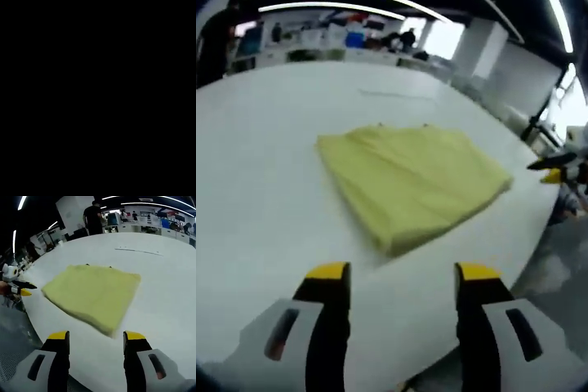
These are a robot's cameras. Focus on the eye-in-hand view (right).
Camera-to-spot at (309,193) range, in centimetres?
19.4
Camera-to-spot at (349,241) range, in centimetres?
17.2
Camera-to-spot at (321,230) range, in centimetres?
17.0
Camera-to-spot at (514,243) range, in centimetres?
22.9
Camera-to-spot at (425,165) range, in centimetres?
27.9
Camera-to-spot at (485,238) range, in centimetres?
22.0
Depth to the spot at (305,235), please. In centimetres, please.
16.1
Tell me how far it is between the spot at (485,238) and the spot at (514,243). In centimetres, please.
7.0
